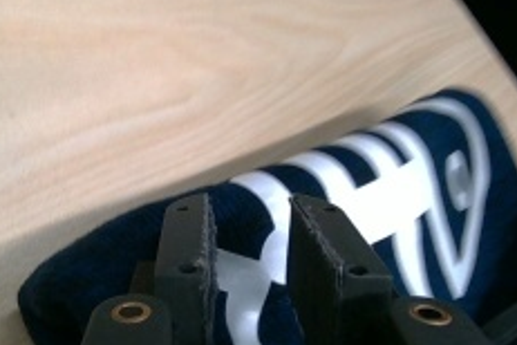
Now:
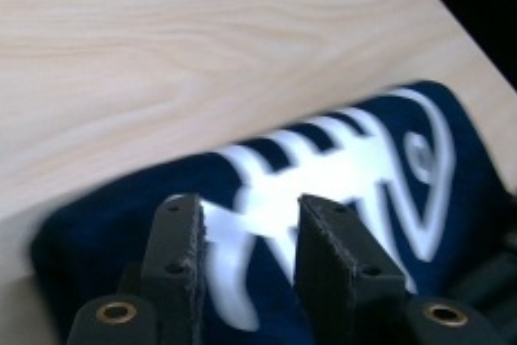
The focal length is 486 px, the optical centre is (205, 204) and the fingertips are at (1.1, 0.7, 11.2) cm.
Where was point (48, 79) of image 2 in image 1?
[51, 73]
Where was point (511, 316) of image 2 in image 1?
out of view
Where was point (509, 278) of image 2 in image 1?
out of view
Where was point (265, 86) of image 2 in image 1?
[287, 87]
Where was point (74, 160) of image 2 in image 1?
[81, 171]
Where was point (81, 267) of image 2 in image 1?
[80, 314]
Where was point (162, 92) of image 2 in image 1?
[178, 91]
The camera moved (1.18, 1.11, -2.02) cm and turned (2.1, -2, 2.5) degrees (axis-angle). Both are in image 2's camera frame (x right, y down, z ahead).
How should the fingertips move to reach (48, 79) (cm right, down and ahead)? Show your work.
In image 1: (51, 73)
Lens distortion: small
Without the rotation = (51, 73) rotated by (-2.1, 2, -2.5) degrees = (66, 100)
Disparity in y = 100 − 79 = 21 px
Pixels from centre = 100 − 204 = -104 px
Depth = (focal length × move down − pixels from centre × move ahead) / disparity = (486 × 1.11 − (-104) × (-2.02)) / 21 = (539.46 − 210.08) / 21 = 329.38 / 21 = 15.7 cm
Right of the camera = (x − centre x) × depth / focal length = (48 − 205) × 15.7 / 486 = -5.1 cm
Down from the camera = (y − centre y) × depth / focal length = (79 − 204) × 15.7 / 486 = -4.0 cm
From the fingertips = (right, down, depth) − fingertips = (-5.1, -4.0, 15.7) − (1.1, 0.7, 11.2) = (-6.2, -4.7, 4.5) cm
Would closing now pinch that exact spot? no
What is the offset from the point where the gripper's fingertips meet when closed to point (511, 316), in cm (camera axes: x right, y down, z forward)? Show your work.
In image 1: out of view, so can't triangulate
Depth ≈ 15.8 cm
Right of the camera = (x − centre x) × depth / focal length = (511 − 205) × 15.8 / 486 = 9.9 cm
Down from the camera = (y − centre y) × depth / focal length = (316 − 204) × 15.8 / 486 = 3.6 cm
From the fingertips = (right, down, depth) − fingertips = (9.9, 3.6, 15.8) − (1.1, 0.7, 11.2) = (8.8, 2.9, 4.6) cm
Would closing now pinch that exact spot? no
